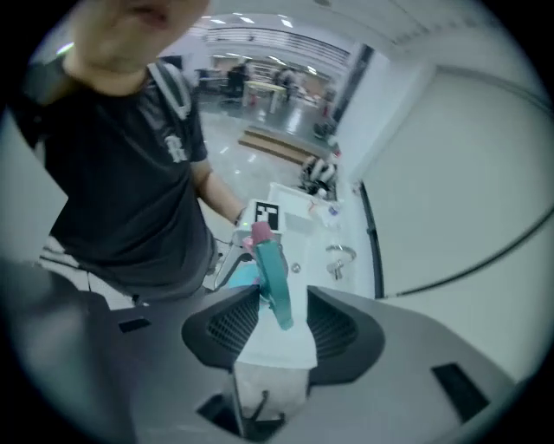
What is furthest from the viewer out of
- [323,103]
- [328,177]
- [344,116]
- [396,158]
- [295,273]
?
[323,103]

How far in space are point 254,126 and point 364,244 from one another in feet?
10.759

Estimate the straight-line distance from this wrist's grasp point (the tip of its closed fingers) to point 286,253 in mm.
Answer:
749

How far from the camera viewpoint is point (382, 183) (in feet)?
4.742

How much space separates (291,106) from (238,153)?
12.588 ft

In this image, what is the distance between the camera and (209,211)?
63.62 inches

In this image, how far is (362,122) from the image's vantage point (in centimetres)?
191.4

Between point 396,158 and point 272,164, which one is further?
point 272,164

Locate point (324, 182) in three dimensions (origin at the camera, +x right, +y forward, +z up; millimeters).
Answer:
(805, 2273, 694)

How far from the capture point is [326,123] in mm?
2864

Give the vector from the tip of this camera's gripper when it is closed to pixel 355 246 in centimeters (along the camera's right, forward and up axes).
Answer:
(84.8, 122.4, -24.2)

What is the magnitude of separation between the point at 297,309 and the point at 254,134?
10.361ft

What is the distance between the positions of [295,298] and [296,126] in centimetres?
397.8

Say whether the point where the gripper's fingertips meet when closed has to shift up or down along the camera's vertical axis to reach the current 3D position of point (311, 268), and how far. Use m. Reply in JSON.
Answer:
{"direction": "down", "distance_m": 0.252}

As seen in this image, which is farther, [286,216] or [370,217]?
[370,217]

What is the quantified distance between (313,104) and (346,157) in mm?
5120

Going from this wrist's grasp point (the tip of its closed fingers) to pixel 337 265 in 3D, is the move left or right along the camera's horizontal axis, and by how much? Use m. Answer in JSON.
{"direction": "right", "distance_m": 0.306}

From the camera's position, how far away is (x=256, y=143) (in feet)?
8.178

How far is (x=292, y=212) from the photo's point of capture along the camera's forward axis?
33.91 inches

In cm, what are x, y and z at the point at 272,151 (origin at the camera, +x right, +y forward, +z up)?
(-16.4, 249.5, 141.9)

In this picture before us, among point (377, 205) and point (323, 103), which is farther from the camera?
point (323, 103)

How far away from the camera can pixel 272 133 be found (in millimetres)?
2660

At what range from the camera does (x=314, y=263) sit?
2.613 feet

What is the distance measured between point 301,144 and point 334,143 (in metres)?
1.087

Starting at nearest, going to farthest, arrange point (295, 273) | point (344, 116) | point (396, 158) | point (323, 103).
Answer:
point (295, 273) → point (396, 158) → point (344, 116) → point (323, 103)

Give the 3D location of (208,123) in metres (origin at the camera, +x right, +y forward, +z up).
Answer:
(-1.834, 2.622, 2.463)

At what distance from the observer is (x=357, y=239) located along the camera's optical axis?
1385mm
